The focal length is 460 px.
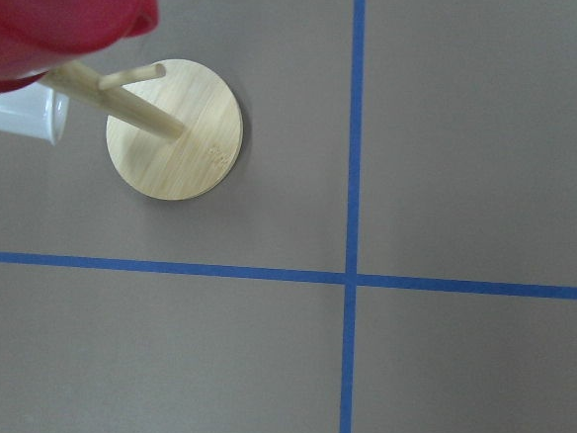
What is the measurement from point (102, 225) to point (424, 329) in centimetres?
30.3

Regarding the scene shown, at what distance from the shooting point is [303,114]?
39.9cm

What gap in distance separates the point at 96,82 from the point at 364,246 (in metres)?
0.238

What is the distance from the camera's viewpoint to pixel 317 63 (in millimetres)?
398

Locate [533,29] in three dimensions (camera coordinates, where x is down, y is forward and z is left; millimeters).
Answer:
(-152, 370, -199)

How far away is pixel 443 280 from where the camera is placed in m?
0.379

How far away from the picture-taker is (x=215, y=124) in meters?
0.399

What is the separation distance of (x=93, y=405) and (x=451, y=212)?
36.8 centimetres

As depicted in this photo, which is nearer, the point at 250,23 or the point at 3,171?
the point at 250,23

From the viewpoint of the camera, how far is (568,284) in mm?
364

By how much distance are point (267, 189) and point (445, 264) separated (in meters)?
0.164

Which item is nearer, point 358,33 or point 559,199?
point 559,199

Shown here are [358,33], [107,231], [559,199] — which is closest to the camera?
[559,199]

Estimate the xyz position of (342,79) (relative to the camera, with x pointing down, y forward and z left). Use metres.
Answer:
(-0.118, 0.395, -0.046)

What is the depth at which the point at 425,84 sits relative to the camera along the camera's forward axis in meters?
0.384

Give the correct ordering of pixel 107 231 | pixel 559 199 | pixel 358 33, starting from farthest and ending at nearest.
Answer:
pixel 107 231 > pixel 358 33 > pixel 559 199

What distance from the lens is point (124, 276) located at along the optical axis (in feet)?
1.393

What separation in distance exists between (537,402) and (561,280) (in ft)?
0.331

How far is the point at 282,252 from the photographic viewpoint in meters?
0.401

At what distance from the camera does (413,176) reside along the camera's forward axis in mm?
384

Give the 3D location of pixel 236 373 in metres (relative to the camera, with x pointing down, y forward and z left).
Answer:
(0.139, 0.406, 0.046)

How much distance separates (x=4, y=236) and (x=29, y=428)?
18.5cm

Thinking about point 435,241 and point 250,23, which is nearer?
point 435,241
